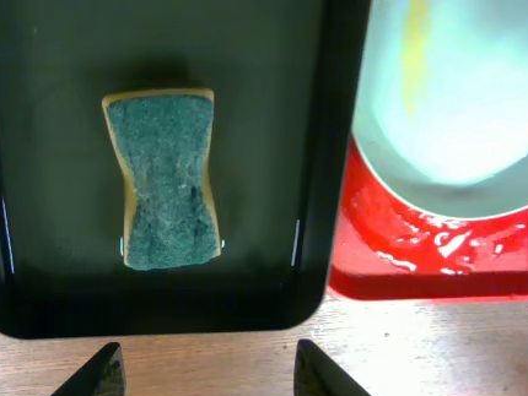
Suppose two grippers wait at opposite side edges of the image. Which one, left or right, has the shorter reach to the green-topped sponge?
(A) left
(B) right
(A) left

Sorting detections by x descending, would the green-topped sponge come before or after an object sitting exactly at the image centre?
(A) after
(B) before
(A) after

